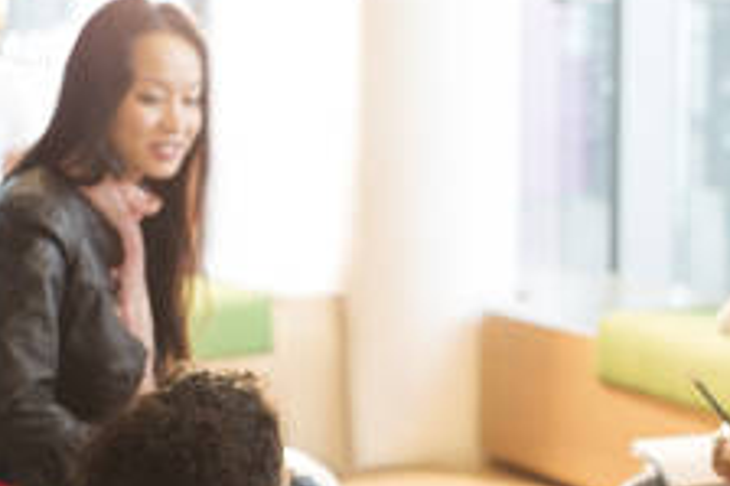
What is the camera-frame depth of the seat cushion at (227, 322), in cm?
609.4
